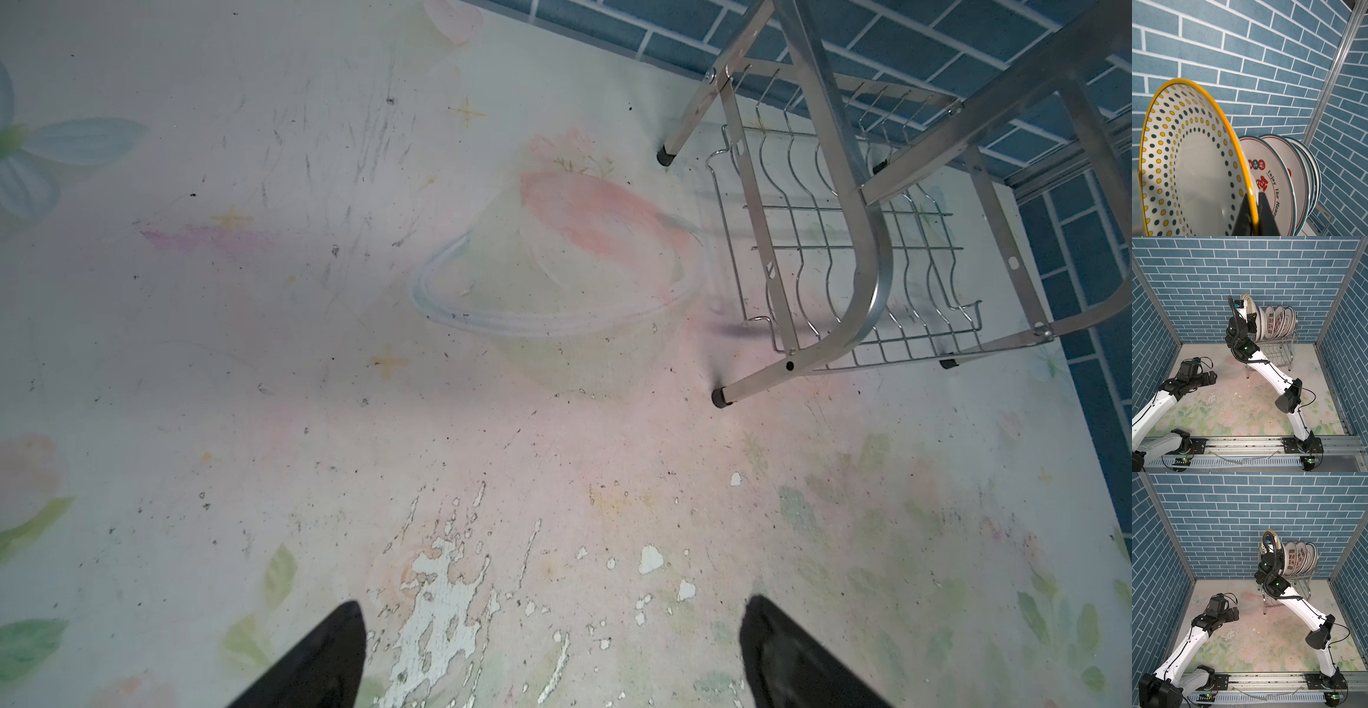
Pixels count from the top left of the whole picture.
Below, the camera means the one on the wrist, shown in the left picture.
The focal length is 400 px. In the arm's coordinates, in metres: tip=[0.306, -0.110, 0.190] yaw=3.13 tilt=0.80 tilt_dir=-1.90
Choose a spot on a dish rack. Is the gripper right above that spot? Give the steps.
Dish rack: at (872, 270)
Spot straight below the gripper: (470, 539)
Error right in the picture ≈ 0.191 m
Error up in the picture ≈ 0.135 m
Picture right, in the arm's axes = (cos(yaw), sin(yaw)) = (cos(3.13), sin(3.13)) = (-1.000, 0.012)
Picture up, in the arm's axes = (-sin(yaw), cos(yaw)) = (-0.012, -1.000)
Move = error right * picture right + error up * picture up = 0.191 * (-1.000, 0.012) + 0.135 * (-0.012, -1.000) = (-0.193, -0.133) m
New position = tip + move = (0.306, -0.110) + (-0.193, -0.133) = (0.113, -0.243) m
Distance to move = sqrt((-0.193)^2 + (-0.133)^2) = 0.234 m
Lined up (within 0.02 m)? 0.234 >= 0.02, so no
